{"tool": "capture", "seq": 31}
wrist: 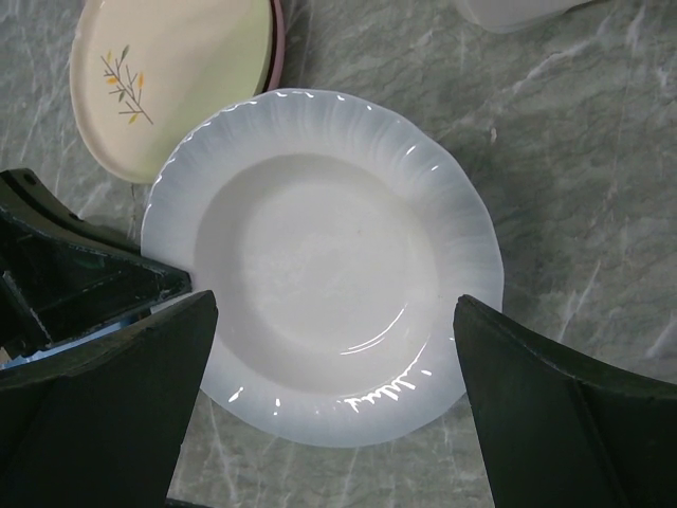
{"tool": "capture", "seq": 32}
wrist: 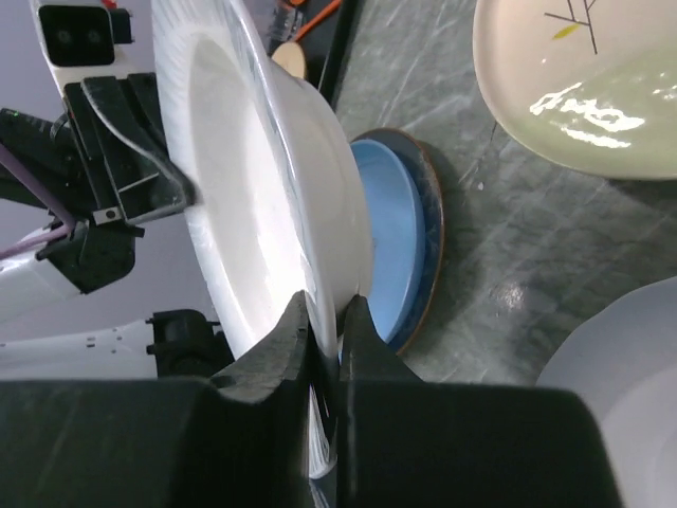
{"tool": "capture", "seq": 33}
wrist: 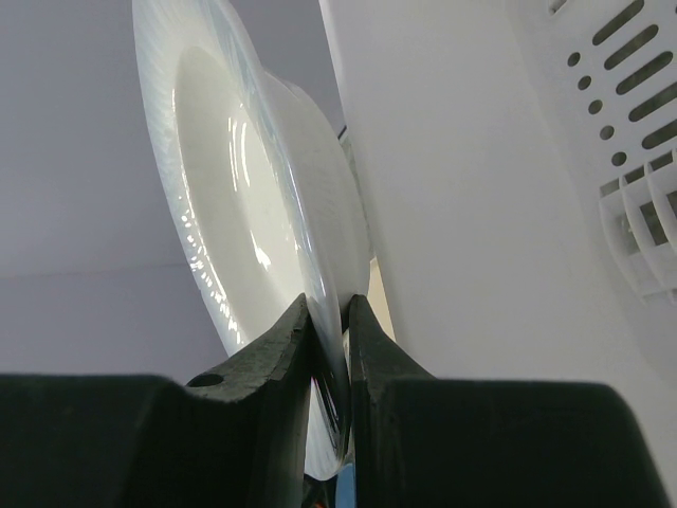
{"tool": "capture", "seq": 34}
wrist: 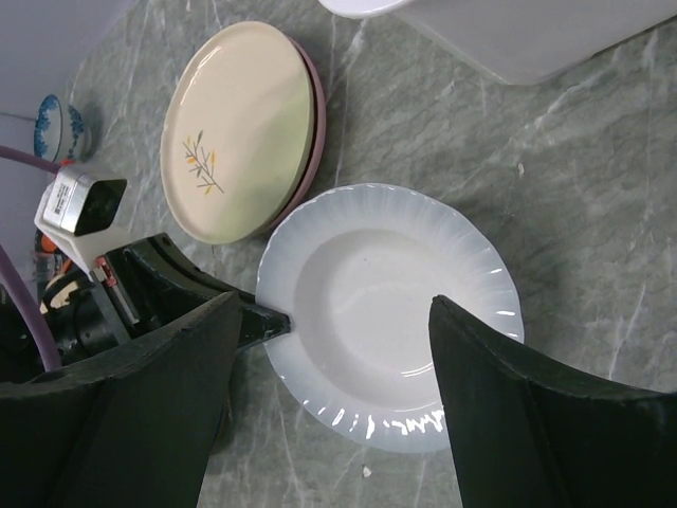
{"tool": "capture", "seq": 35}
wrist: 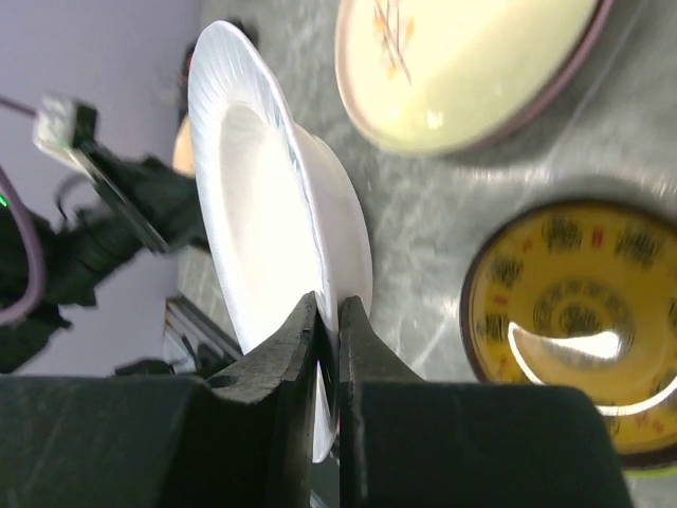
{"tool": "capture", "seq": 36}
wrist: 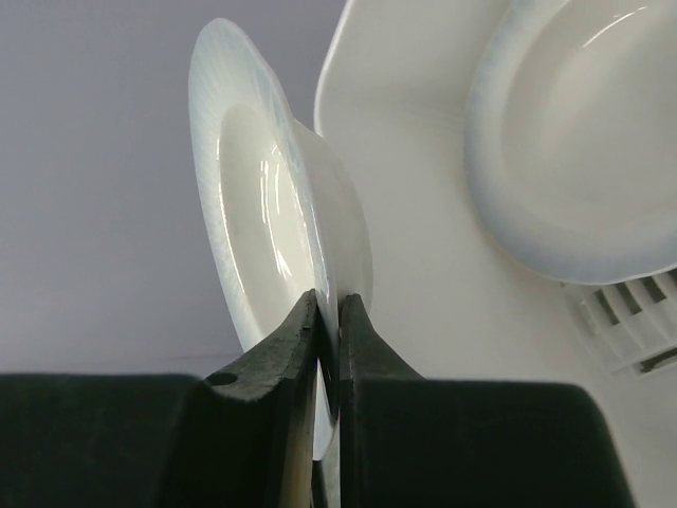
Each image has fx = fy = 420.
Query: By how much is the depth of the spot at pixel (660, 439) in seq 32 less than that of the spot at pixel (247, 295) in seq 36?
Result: 3.0 inches
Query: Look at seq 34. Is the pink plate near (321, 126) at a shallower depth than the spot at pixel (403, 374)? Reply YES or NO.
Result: NO
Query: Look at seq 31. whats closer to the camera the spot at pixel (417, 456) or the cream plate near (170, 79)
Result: the spot at pixel (417, 456)
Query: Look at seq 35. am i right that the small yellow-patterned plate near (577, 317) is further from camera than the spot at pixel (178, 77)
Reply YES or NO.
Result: NO
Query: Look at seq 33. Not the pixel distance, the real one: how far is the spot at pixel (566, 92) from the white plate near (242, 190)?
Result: 8.5 inches
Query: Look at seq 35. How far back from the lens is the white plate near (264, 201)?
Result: 8.8 inches
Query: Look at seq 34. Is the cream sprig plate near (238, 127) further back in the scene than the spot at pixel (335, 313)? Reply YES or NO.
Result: YES
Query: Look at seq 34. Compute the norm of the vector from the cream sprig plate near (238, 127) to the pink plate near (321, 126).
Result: 3.7 inches
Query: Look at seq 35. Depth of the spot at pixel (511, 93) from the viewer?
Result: 9.7 inches
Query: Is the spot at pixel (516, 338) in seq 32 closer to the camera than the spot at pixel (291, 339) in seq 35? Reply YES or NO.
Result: NO
